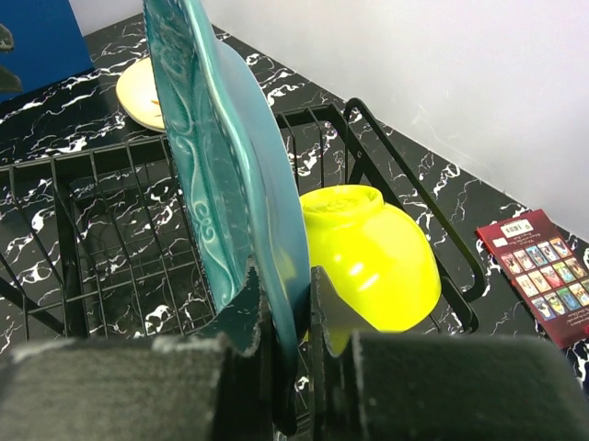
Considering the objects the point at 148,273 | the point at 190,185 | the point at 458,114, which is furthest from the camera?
the point at 458,114

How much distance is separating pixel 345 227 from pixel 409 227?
3.6 cm

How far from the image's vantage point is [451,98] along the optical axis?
0.577m

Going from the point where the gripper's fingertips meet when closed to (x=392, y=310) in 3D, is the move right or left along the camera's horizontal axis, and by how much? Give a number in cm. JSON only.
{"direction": "right", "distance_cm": 4.9}

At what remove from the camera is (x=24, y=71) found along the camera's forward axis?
1.880 ft

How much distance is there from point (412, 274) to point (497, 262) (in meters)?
0.432

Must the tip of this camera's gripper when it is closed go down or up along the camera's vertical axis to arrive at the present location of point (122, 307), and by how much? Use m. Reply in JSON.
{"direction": "down", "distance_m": 0.080}

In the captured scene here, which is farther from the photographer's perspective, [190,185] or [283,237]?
[190,185]

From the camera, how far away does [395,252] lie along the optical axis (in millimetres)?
187

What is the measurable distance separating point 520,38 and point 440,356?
57.7 centimetres

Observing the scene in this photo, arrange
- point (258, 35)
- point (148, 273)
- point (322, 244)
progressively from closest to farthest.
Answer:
point (322, 244) → point (148, 273) → point (258, 35)

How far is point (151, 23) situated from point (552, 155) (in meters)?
0.595

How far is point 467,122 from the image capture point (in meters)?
0.586

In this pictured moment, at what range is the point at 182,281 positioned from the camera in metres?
0.458

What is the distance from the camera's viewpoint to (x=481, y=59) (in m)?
0.511

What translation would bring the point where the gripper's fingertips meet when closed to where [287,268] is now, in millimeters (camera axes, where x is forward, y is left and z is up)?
(-41, 1, 6)

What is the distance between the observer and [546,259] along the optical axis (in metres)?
0.548

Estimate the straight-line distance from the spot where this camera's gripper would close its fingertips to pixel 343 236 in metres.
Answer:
0.047

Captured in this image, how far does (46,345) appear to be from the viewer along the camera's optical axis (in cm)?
3.4

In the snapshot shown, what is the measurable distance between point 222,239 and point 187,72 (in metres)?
0.109

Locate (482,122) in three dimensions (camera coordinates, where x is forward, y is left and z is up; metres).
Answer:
(0.571, -0.295, 0.163)

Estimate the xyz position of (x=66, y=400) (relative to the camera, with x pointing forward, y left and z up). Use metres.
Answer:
(0.031, 0.020, -0.015)

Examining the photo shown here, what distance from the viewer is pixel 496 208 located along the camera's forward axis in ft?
1.984

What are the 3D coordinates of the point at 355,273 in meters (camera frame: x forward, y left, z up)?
(0.182, -0.029, -0.025)

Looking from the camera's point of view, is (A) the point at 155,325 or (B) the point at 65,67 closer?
(A) the point at 155,325

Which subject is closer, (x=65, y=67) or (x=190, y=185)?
(x=190, y=185)

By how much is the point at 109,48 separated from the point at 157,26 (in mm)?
678
